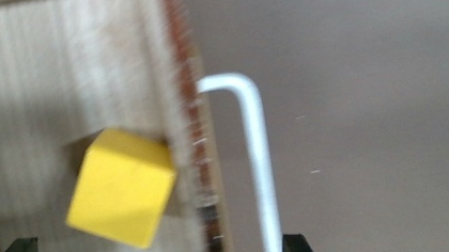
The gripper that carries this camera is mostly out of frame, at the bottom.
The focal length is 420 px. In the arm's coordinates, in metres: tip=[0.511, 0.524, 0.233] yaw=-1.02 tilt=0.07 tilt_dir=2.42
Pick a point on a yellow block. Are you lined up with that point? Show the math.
Yellow block: at (125, 183)
Going straight down, the gripper lands at: (176, 185)
Error right in the image ≈ -0.027 m
Error up in the image ≈ 0.002 m
Image right, in the arm's axes = (cos(yaw), sin(yaw)) = (cos(-1.02), sin(-1.02)) = (0.523, -0.852)
Image up, in the arm's axes = (-sin(yaw), cos(yaw)) = (0.852, 0.523)
Move = error right · image right + error up · image up = -0.027 · (0.523, -0.852) + 0.002 · (0.852, 0.523) = (-0.012, 0.024) m
Target = tip + move = (0.511, 0.524) + (-0.012, 0.024) = (0.499, 0.548) m
Length of the move = √((-0.012)² + 0.024²) = 0.027 m
Lined up (within 0.02 m)? 0.027 ≥ 0.02, so no
